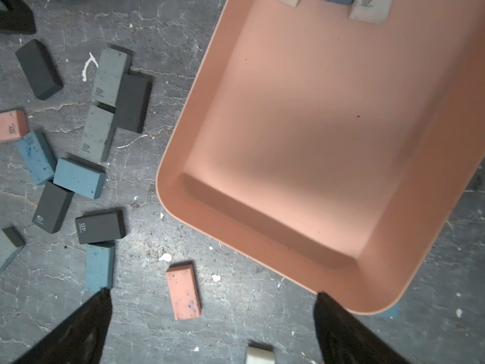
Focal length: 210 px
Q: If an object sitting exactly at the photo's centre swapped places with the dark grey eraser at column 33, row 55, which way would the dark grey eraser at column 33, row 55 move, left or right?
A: right
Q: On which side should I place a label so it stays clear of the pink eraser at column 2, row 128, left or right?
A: right
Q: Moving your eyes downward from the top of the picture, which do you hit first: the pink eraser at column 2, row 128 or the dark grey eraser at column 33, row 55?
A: the dark grey eraser
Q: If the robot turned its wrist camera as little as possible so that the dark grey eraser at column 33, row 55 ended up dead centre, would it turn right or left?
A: left
